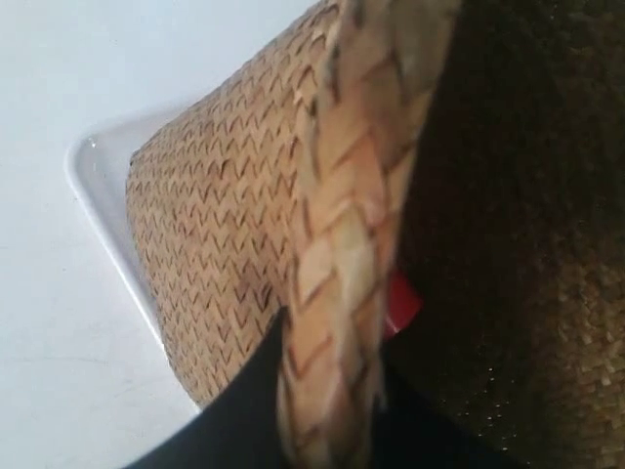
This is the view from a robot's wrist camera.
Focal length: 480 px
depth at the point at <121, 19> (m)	0.362
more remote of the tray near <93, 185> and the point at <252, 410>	tray near <93, 185>
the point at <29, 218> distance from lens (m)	0.294
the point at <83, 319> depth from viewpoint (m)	0.292
